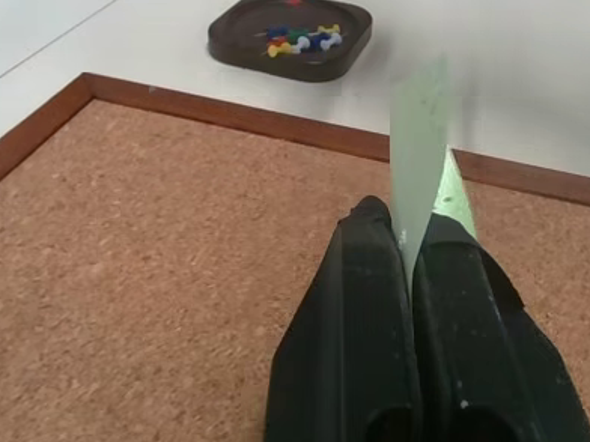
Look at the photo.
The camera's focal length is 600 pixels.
Which one is more in the foreground, the surface at [145, 197] or the surface at [240, 119]?
1: the surface at [145, 197] 2: the surface at [240, 119]
Answer: 1
Which has more distance from the camera: the surface at [193, 24] or the surface at [425, 301]?
1: the surface at [425, 301] 2: the surface at [193, 24]
Answer: 2
does the surface at [265, 181] sit closer to the lens than the surface at [0, 131] does
1: Yes 2: No
Answer: 1
What's the range from the camera to the surface at [539, 190]?
1: 244 mm 2: 173 mm
Answer: 1
Estimate how far the surface at [425, 301] lies from the surface at [265, 181] in the physical scene.
1: 52 mm 2: 181 mm 3: 97 mm
Answer: 2
